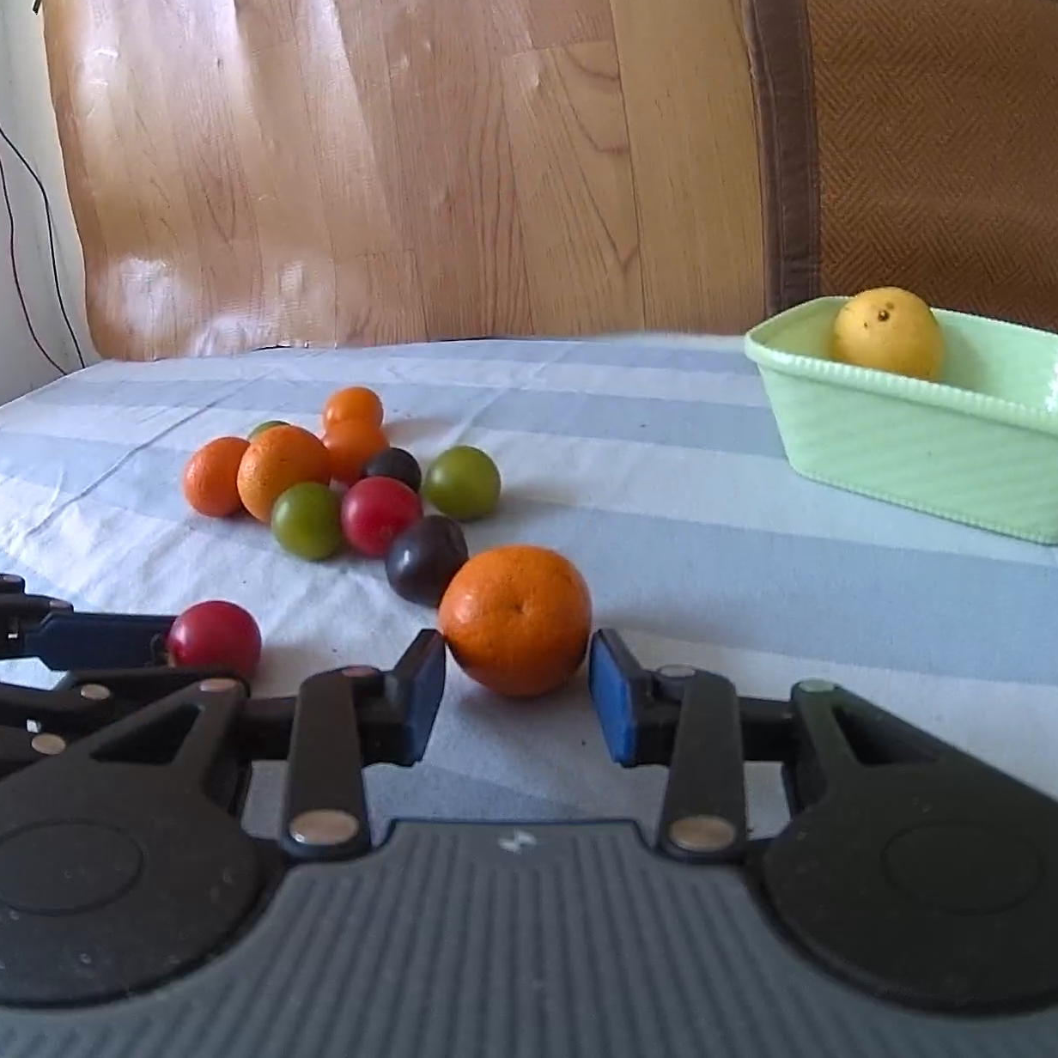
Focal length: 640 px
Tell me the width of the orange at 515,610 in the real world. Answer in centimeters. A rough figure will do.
3 centimeters
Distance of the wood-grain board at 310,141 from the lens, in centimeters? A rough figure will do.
48 centimeters
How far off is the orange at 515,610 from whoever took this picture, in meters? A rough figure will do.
0.14 meters
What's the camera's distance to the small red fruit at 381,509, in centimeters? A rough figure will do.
22 centimeters
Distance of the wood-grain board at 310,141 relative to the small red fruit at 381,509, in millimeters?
422 millimeters
